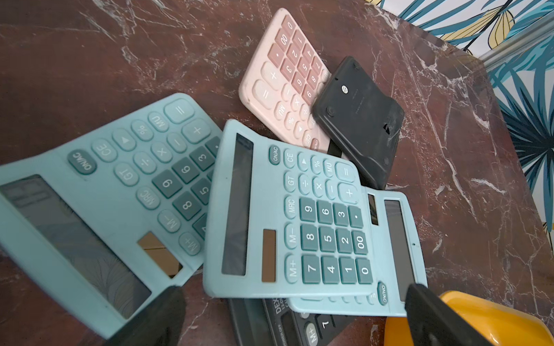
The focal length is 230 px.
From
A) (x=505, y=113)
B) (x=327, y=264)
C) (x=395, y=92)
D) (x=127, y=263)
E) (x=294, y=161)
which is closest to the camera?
(x=127, y=263)

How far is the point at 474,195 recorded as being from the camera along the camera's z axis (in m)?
0.396

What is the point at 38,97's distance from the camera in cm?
18.8

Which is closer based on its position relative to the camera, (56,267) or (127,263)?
(56,267)

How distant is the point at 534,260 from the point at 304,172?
0.556m

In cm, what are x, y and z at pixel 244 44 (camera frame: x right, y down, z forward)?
(-3.8, -14.5, 27.6)

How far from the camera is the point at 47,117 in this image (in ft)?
0.613

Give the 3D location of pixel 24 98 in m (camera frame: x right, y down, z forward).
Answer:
(-0.185, -0.052, 0.184)

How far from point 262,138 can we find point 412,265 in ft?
0.641

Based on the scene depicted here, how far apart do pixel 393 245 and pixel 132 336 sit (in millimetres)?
239

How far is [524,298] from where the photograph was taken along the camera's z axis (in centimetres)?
37.8

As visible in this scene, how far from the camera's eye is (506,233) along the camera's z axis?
40.9 centimetres

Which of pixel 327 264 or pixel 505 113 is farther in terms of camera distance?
pixel 505 113

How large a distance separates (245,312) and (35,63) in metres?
0.240

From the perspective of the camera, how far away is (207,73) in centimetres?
24.8

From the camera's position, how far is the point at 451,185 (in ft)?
1.231

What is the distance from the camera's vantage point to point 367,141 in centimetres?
25.7

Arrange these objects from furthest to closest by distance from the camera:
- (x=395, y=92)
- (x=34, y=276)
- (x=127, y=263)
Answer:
(x=395, y=92)
(x=127, y=263)
(x=34, y=276)

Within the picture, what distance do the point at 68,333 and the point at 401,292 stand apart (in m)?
0.263

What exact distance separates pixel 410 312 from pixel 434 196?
0.326 meters

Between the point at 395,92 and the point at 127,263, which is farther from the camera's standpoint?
the point at 395,92

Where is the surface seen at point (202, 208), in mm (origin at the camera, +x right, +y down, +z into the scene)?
(-59, 26, 195)

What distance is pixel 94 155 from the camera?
171 mm
